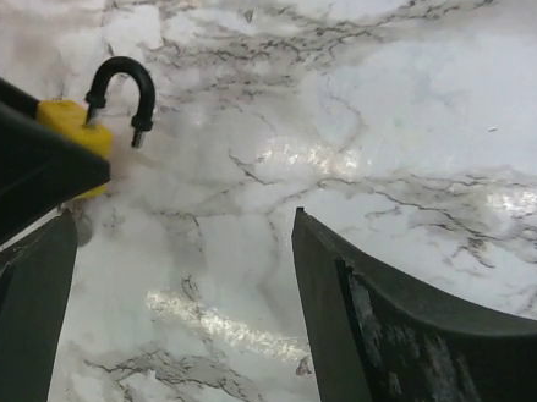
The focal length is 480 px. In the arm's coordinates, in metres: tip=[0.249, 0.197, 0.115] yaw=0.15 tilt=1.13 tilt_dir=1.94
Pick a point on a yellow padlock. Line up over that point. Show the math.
Yellow padlock: at (59, 115)
Spot straight below the gripper: (277, 244)
Gap right in the image ≈ -0.093 m
Gap up in the image ≈ 0.064 m
Image right, in the arm's axes = (cos(yaw), sin(yaw)) = (cos(0.15), sin(0.15)) = (0.989, 0.149)
Image up, in the arm's axes = (-sin(yaw), cos(yaw)) = (-0.149, 0.989)
Move = gap right · image right + gap up · image up = -0.093 · (0.989, 0.149) + 0.064 · (-0.149, 0.989) = (-0.102, 0.049) m
Target = tip + move = (0.249, 0.197) + (-0.102, 0.049) = (0.147, 0.246) m
Distance to move = √((-0.102)² + 0.049²) = 0.113 m
Lined up before moving (within 0.02 m)? 0.113 ≥ 0.02, so no
